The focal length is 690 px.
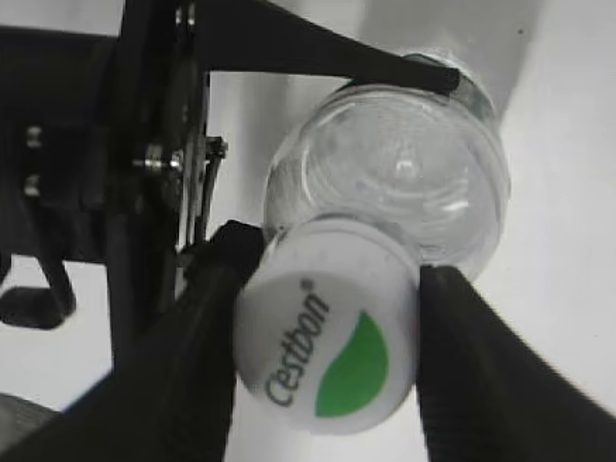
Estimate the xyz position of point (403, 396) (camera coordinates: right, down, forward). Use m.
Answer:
(0.016, 0.027, 0.114)

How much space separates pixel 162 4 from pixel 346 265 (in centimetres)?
10.6

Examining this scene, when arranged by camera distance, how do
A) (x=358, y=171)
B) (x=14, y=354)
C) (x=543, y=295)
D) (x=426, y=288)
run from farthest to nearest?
(x=14, y=354)
(x=543, y=295)
(x=358, y=171)
(x=426, y=288)

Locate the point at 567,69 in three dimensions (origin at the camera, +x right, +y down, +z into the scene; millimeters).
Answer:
(98, -61, 254)

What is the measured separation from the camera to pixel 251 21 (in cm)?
17.7

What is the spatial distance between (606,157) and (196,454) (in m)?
0.220

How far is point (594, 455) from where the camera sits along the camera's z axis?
0.068 metres

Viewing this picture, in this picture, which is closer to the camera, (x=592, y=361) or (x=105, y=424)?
(x=105, y=424)

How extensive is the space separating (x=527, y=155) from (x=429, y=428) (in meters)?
0.180

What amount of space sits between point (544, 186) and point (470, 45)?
0.209 ft

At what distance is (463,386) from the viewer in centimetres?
9.0

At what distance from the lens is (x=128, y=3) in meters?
0.181

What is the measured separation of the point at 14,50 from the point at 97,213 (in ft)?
0.155

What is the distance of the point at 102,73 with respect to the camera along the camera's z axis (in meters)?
0.175

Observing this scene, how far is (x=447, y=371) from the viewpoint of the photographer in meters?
0.098

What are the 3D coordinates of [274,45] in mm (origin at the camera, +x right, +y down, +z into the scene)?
(-9, -49, 179)

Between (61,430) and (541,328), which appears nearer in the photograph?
(61,430)

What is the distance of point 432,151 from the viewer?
164mm

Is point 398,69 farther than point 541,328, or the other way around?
point 541,328

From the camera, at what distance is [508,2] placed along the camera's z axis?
251 millimetres

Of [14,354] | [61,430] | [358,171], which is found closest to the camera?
[61,430]

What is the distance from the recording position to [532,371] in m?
0.085

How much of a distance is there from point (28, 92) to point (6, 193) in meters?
0.026
